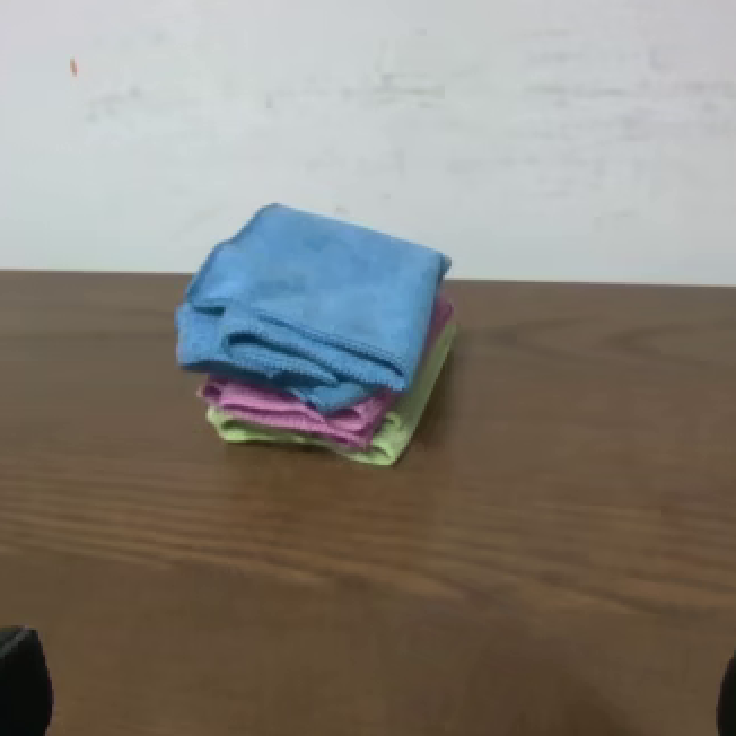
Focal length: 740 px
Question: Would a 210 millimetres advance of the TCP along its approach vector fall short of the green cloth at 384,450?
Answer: Yes

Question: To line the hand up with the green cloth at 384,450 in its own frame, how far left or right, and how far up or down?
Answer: Right: 4 millimetres, down: 125 millimetres

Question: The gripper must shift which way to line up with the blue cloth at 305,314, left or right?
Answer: left

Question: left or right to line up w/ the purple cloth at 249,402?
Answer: left

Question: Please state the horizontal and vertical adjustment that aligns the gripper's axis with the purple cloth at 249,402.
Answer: Left: 69 millimetres, down: 99 millimetres

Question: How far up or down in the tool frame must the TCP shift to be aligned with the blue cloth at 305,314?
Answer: Down: 51 millimetres

